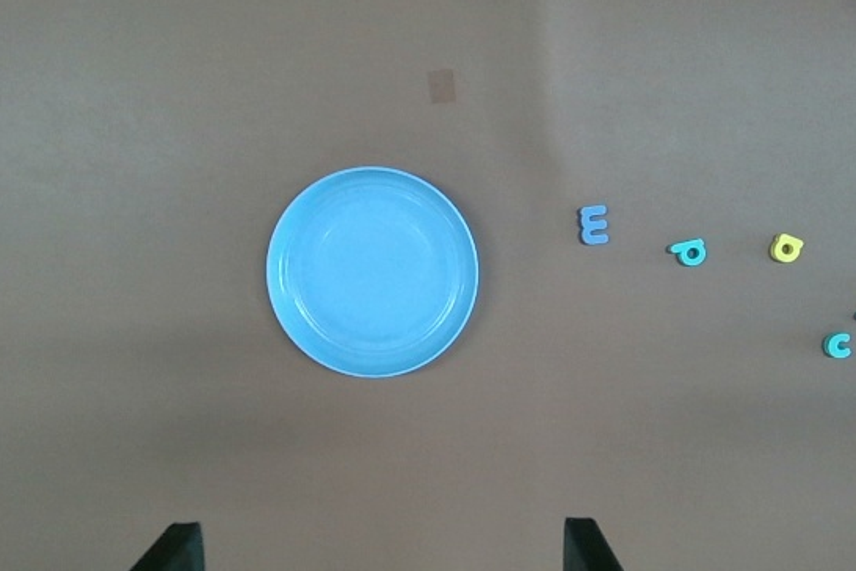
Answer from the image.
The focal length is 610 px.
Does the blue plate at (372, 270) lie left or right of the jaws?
left
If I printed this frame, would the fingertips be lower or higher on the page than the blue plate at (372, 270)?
lower
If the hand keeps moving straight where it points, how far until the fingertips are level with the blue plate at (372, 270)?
43.0 centimetres
